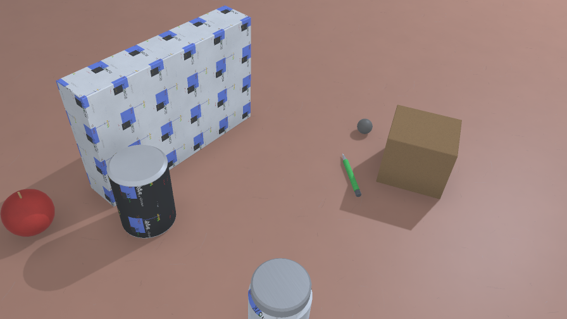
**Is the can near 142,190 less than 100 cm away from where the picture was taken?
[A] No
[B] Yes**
[B] Yes

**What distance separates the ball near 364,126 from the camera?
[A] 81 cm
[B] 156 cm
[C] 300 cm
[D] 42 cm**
[A] 81 cm

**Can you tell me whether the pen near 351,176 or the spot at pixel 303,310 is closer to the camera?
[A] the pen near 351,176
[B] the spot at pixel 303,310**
[B] the spot at pixel 303,310

